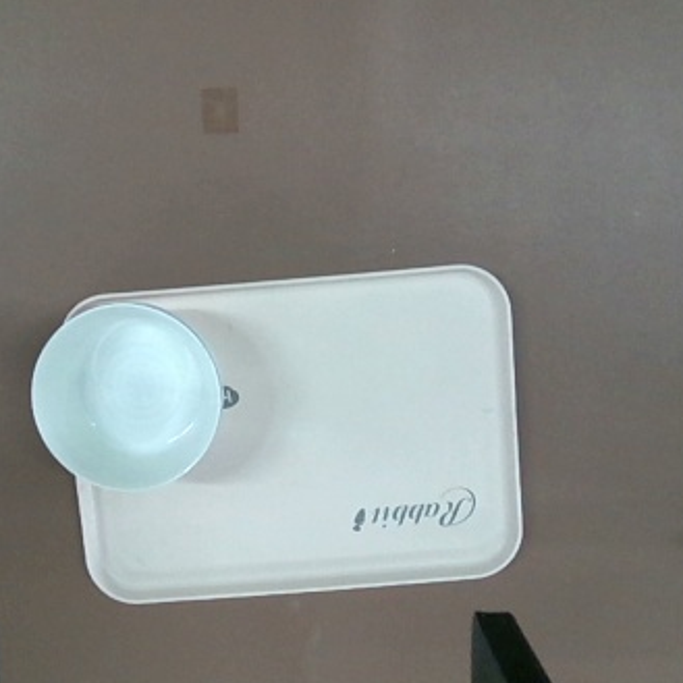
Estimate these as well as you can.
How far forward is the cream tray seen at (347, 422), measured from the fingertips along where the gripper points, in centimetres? 39.3 centimetres.
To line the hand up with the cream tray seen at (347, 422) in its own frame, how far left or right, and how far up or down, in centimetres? Right: 5.0 centimetres, down: 3.9 centimetres.
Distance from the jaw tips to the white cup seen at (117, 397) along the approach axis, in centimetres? 38.0 centimetres.
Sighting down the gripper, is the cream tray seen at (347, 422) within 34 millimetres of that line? No.
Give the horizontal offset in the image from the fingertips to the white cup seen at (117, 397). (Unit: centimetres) Left: 10.6 centimetres.
